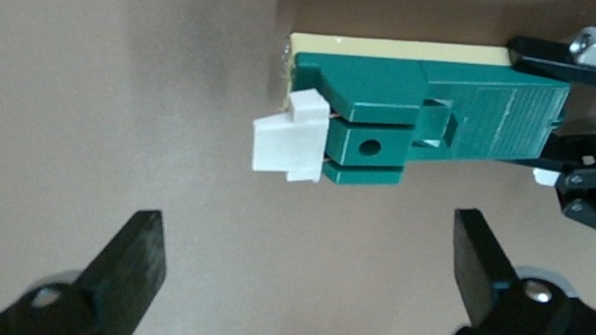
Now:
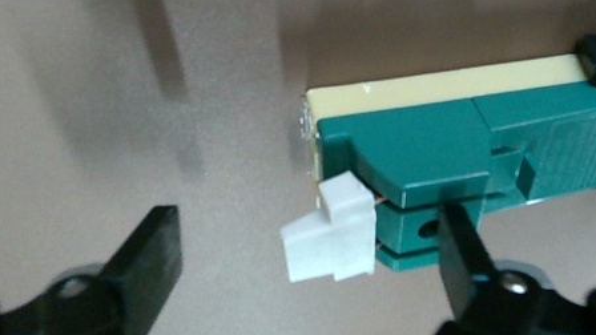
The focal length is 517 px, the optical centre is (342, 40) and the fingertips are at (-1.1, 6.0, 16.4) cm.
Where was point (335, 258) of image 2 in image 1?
[291, 157]
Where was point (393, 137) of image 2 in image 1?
[352, 73]
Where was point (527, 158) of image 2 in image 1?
[454, 115]
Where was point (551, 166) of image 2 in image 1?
[473, 128]
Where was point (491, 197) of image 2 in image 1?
[422, 145]
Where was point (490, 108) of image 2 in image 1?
[431, 68]
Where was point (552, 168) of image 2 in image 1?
[474, 130]
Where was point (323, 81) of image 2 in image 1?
[306, 28]
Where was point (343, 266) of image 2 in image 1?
[296, 167]
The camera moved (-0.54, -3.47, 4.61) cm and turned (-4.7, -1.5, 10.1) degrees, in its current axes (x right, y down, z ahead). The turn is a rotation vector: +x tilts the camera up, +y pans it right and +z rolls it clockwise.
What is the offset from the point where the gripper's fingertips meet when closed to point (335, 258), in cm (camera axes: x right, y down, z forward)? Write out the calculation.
Match in image 1: (291, 157)
Lens distortion: small
With the camera's turn undone = (291, 157) rotated by (4.7, 1.5, -10.1) degrees = (322, 119)
Disparity in y = 119 - 258 = -139 px
Pixels from centre = 119 - 40 = 79 px
Depth = (focal length * move down - pixels from centre * move ahead) / disparity = (517 * (-3.47) - 79 * 4.61) / (-139) = (-1793.99 - 364.19) / (-139) = -2158.18 / (-139) = 15.5 cm
Right of the camera = (x - centre x) * depth / focal length = (335 - 342) * 15.5 / 517 = -0.2 cm
Down from the camera = (y - centre y) * depth / focal length = (258 - 40) * 15.5 / 517 = 6.5 cm
From the fingertips = (right, down, depth) - fingertips = (-0.2, 6.5, 15.5) - (-1.1, 6.0, 16.4) = (0.9, 0.5, -0.9) cm
Is that point where the fingertips would close? yes
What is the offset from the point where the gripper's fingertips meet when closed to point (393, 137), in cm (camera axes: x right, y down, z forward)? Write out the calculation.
Match in image 1: (352, 73)
Lens distortion: small
With the camera's turn undone = (352, 73) rotated by (4.7, 1.5, -10.1) degrees = (367, 27)
Disparity in y = 27 - 137 = -110 px
Pixels from centre = 27 - 40 = -13 px
Depth = (focal length * move down - pixels from centre * move ahead) / disparity = (517 * (-3.47) - (-13) * 4.61) / (-110) = (-1793.99 - (-59.93)) / (-110) = -1734.06 / (-110) = 15.8 cm
Right of the camera = (x - centre x) * depth / focal length = (393 - 342) * 15.8 / 517 = 1.6 cm
Down from the camera = (y - centre y) * depth / focal length = (137 - 40) * 15.8 / 517 = 3.0 cm
From the fingertips = (right, down, depth) - fingertips = (1.6, 3.0, 15.8) - (-1.1, 6.0, 16.4) = (2.7, -3.0, -0.6) cm
Is that point where the fingertips would close? no
